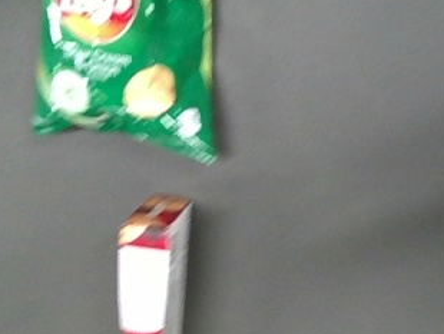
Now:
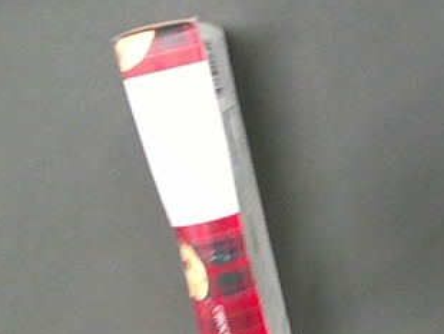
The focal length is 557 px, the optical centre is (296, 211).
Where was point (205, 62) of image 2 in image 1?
[168, 250]
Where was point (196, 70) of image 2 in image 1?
[162, 254]
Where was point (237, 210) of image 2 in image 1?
[161, 328]
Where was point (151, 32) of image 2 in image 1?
[144, 226]
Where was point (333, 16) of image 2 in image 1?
[258, 217]
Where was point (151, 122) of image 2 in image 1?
[129, 272]
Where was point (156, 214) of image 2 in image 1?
[116, 287]
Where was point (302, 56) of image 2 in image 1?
[234, 232]
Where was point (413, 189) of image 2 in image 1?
[276, 326]
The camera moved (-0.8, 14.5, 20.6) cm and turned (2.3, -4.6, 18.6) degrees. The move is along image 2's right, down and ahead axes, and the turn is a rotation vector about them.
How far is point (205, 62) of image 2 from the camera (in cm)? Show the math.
Match in image 1: (168, 250)
Lens distortion: small
With the camera's turn undone = (168, 250) rotated by (-2.3, 4.6, -18.6) degrees = (235, 303)
Disparity in y = 303 − 62 = 241 px
Pixels from centre = 303 − 211 = 92 px
Depth = (focal length × move down − pixels from centre × move ahead) / disparity = (557 × 14.5 − 92 × 20.6) / 241 = (8076.5 − 1895.2) / 241 = 6181.3 / 241 = 25.6 cm
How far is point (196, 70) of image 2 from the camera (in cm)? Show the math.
Match in image 1: (162, 254)
Lens distortion: small
With the camera's turn undone = (162, 254) rotated by (-2.3, 4.6, -18.6) degrees = (231, 308)
Disparity in y = 308 − 70 = 238 px
Pixels from centre = 308 − 211 = 97 px
Depth = (focal length × move down − pixels from centre × move ahead) / disparity = (557 × 14.5 − 97 × 20.6) / 238 = (8076.5 − 1998.2) / 238 = 6078.3 / 238 = 25.5 cm
